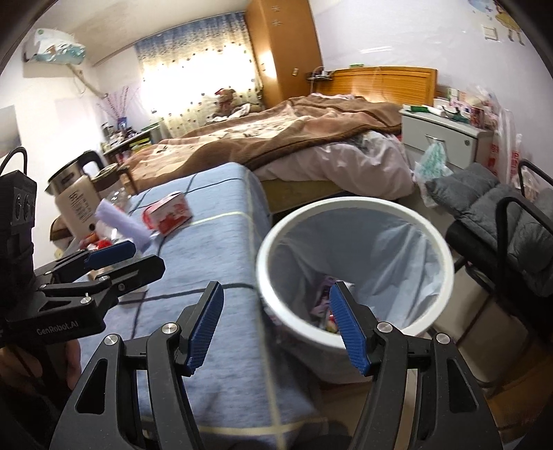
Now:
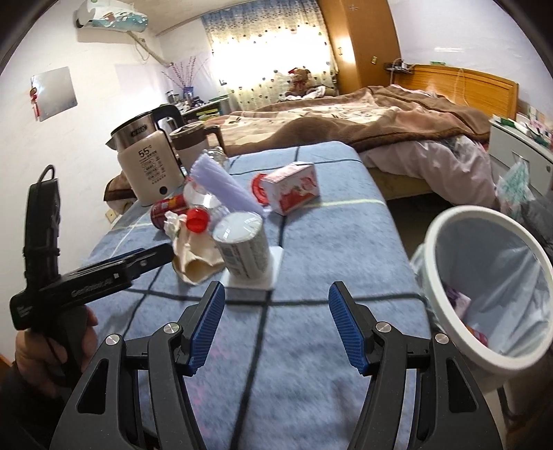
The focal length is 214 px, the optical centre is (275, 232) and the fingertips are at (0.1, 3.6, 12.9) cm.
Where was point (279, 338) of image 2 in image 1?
[145, 321]
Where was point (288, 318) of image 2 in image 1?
[151, 308]
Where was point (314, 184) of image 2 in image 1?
[186, 208]
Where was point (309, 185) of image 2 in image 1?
[181, 209]
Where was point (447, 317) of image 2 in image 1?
[266, 300]
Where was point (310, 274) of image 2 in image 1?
[169, 277]
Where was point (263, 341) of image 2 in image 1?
[137, 325]
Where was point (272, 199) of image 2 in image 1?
[156, 225]
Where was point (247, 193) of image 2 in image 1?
[137, 224]
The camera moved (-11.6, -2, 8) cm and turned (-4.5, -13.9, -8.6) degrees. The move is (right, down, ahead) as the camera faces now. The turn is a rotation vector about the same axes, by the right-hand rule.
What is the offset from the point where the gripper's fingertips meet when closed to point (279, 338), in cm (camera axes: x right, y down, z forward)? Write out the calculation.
Match in image 1: (145, 321)
Lens distortion: too large to triangulate
Estimated depth ~ 16.1 cm
Right of the camera ~ 0.4 cm
Down from the camera ~ 8.6 cm
Offset = (right, down, depth) - fingertips = (0.4, 8.6, 16.1) - (0.1, 3.6, 12.9) = (0.3, 5.0, 3.2) cm
Between the fingers? no
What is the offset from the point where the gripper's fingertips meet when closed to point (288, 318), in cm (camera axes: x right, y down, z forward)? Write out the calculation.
Match in image 1: (151, 308)
Lens distortion: too large to triangulate
Estimated depth ~ 17.4 cm
Right of the camera ~ 1.1 cm
Down from the camera ~ 7.4 cm
Offset = (right, down, depth) - fingertips = (1.1, 7.4, 17.4) - (0.1, 3.6, 12.9) = (1.0, 3.8, 4.5) cm
Between the fingers? no
